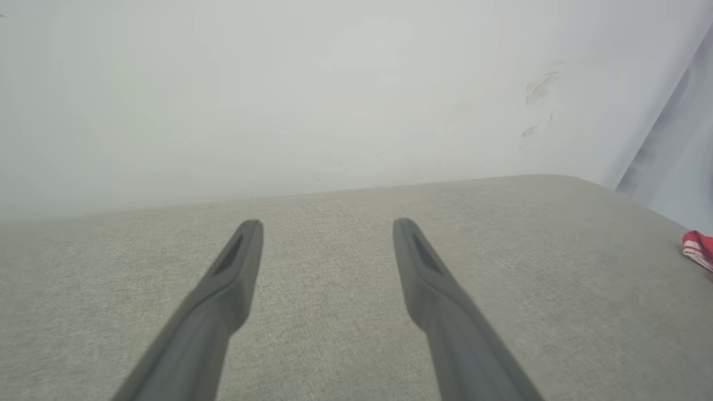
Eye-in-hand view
Query: How far is the surface at (x=383, y=149) from where the picture was taken? (in inches)
Result: 23.4 inches
Query: What depth would a depth sensor at the camera report for the surface at (x=167, y=152)? (in inches)
Result: 17.6 inches
Query: depth from camera for the surface at (x=664, y=15)
(in inches)
Result: 28.3 inches
Query: Compare the surface at (x=635, y=340) with the surface at (x=202, y=102): which one is closer to the camera?
Result: the surface at (x=635, y=340)
Query: How far is the surface at (x=626, y=164) from where the picture was taken? (in inches)
Result: 37.4 inches
